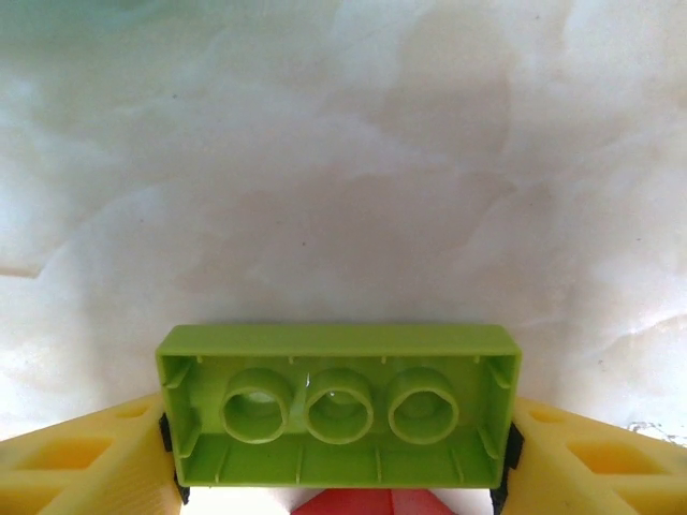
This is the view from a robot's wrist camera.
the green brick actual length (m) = 0.064
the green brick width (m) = 0.032
